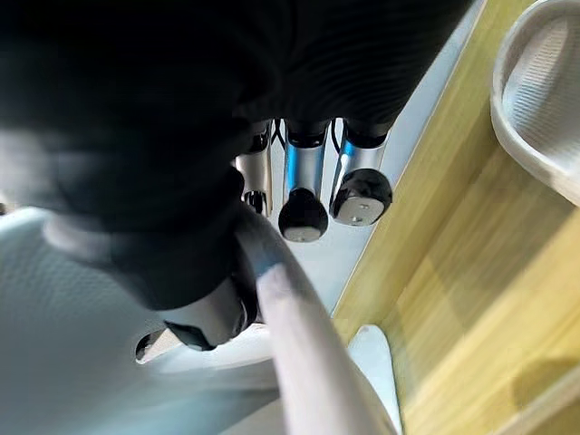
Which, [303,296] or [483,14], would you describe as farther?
[483,14]

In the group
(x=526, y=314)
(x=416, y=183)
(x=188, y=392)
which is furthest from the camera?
(x=416, y=183)

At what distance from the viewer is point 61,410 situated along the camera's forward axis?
0.269 feet

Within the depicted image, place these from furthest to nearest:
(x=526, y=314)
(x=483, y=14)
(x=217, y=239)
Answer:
(x=483, y=14) > (x=526, y=314) > (x=217, y=239)

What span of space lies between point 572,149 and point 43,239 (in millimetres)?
265

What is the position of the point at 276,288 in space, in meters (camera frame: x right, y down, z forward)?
(-0.001, 0.014, 0.061)

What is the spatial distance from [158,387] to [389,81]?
0.403 feet

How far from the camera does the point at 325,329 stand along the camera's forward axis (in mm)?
55

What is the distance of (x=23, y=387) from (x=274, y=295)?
0.08 metres

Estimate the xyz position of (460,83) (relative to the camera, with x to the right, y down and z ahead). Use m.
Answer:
(0.174, -0.140, 0.265)

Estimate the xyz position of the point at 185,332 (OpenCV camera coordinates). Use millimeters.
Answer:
(-25, 27, 71)

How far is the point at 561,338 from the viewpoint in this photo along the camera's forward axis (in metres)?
0.16

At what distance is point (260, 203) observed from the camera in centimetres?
13.1

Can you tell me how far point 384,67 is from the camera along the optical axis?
0.06m

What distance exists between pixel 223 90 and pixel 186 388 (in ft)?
0.34

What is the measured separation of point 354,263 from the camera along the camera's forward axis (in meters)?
0.40

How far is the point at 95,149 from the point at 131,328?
0.07 meters

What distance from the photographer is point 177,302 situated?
0.06 metres

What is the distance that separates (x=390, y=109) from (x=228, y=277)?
0.201ft

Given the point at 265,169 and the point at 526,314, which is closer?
the point at 265,169

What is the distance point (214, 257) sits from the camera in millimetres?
63

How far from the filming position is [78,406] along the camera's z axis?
8.6 centimetres
